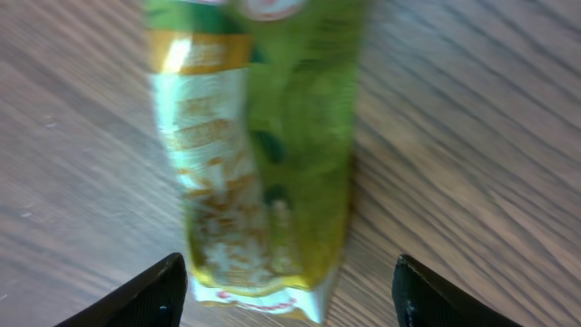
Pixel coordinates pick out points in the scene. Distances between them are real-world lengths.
> how far apart the point at [124, 288] and the point at [292, 294]
2.6 inches.
> What's the z-distance of the point at [295, 148] from the camera?
4.6 inches.
> how far away is the point at [124, 288] from the camera in this shot
2.7 inches.
> Of the point at [562, 290] and the point at [292, 294], which one is farther from the camera?
The point at [562, 290].
> What's the camera's distance to the point at [519, 175]?
4.7 inches.
> What's the range from the camera to the point at [487, 59]?
4.1 inches.
> how far between the point at [250, 232] and the point at [295, 148]
1.4 inches.
